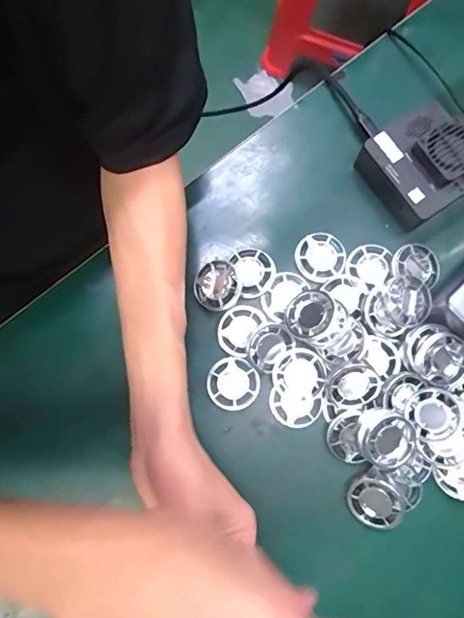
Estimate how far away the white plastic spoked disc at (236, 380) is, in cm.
37.1
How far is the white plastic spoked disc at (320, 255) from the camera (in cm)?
38.2
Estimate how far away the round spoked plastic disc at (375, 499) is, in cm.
34.9
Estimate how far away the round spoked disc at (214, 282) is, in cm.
37.4
